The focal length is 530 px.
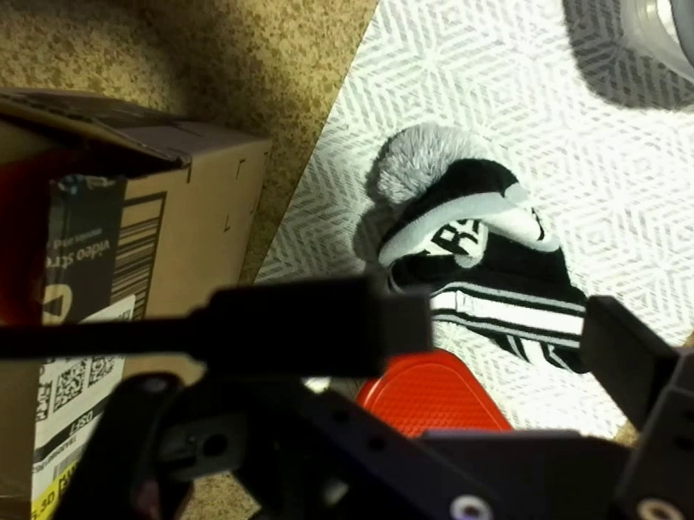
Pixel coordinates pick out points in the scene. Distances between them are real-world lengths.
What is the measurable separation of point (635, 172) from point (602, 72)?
0.08m

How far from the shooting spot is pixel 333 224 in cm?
45.4

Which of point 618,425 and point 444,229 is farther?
point 618,425

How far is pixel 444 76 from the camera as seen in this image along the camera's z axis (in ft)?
1.36

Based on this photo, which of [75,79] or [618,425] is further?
[618,425]

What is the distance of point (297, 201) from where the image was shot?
44.9cm

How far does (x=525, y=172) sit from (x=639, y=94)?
9.9cm

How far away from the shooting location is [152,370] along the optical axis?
1.006ft

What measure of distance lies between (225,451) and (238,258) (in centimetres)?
33.1

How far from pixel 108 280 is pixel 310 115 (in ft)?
0.83

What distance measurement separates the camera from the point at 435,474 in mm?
76

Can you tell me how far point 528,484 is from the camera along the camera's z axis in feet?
0.28

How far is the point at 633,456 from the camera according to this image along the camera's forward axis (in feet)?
0.27

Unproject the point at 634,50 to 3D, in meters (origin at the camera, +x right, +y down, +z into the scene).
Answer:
(0.215, -0.157, 0.400)

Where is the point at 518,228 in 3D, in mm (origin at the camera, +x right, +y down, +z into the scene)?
(119, -22, 370)

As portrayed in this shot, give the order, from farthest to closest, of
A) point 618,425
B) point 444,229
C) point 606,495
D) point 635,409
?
point 618,425 > point 444,229 > point 635,409 > point 606,495

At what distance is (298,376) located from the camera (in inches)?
4.19
